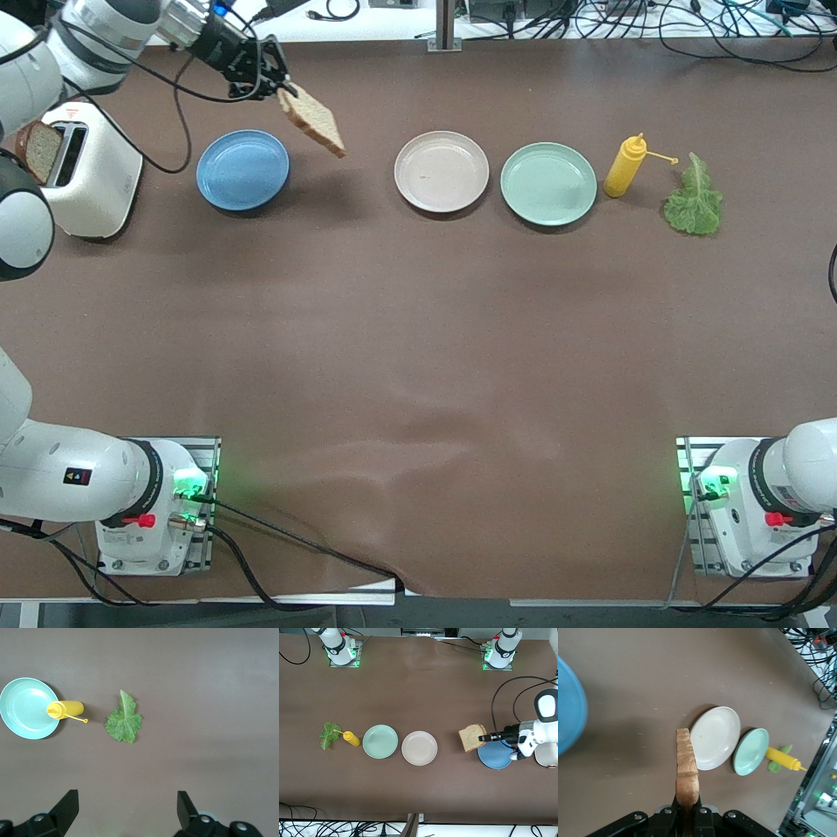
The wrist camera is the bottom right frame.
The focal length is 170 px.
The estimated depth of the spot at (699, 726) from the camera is 17.9 in.
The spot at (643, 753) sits 15.6 in from the camera.
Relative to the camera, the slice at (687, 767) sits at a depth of 5.6 in.
